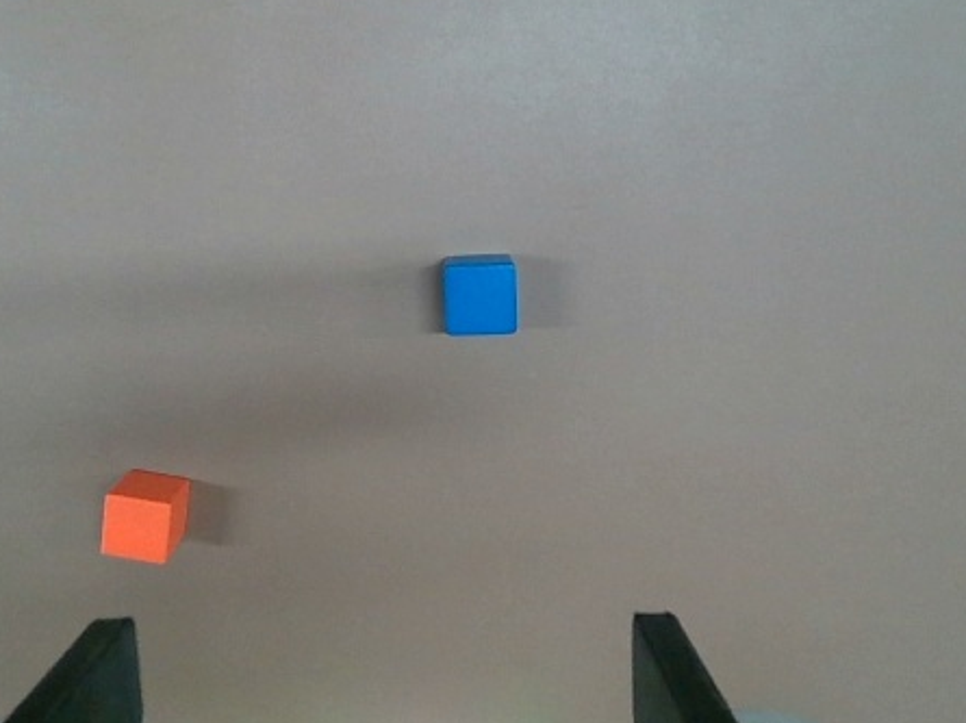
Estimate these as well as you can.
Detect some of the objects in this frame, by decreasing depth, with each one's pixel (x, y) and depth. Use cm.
- orange cube: [146, 513]; 61.8 cm
- blue cube: [480, 298]; 57.9 cm

